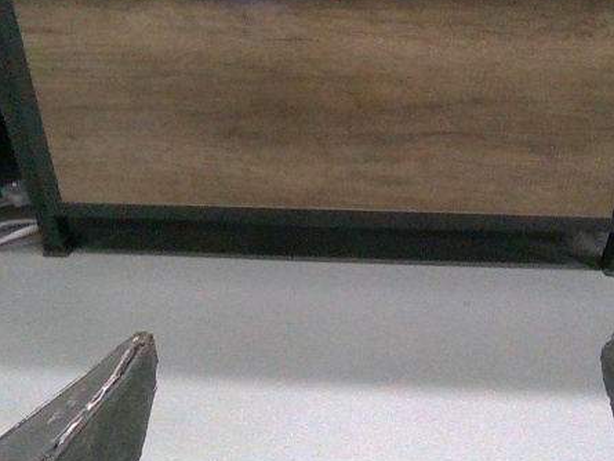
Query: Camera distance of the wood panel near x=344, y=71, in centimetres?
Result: approximately 85.2 cm
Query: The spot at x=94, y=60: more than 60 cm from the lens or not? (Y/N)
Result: Y
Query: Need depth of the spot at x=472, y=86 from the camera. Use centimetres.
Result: approximately 84.3 cm
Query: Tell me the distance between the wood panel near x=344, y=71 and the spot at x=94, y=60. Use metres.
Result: approximately 0.398 m
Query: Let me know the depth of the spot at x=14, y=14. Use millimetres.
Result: approximately 860 mm
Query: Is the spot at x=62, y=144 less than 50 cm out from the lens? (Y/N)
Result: N
